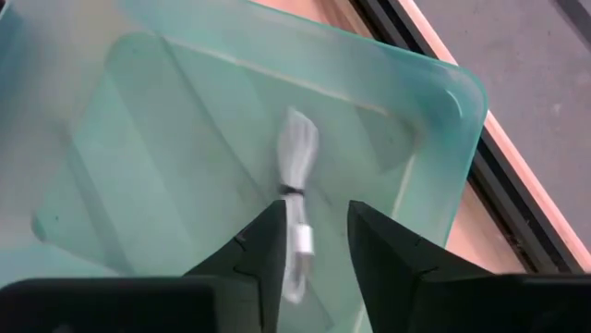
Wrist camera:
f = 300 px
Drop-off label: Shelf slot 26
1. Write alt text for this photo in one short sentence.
A black gripper reaches over a teal bin holding a slim white item with a dark band.
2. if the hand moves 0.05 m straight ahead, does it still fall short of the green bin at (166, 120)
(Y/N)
Y
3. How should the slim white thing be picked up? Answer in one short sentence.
Close the fingers gently around its middle from both sides and lift it straight up.
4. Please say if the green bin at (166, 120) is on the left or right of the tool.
left
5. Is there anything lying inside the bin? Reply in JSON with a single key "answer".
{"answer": "yes"}
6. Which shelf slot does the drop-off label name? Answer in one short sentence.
The label names shelf slot 26.
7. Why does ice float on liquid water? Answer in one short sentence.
Ice floats because it is less dense than liquid water.
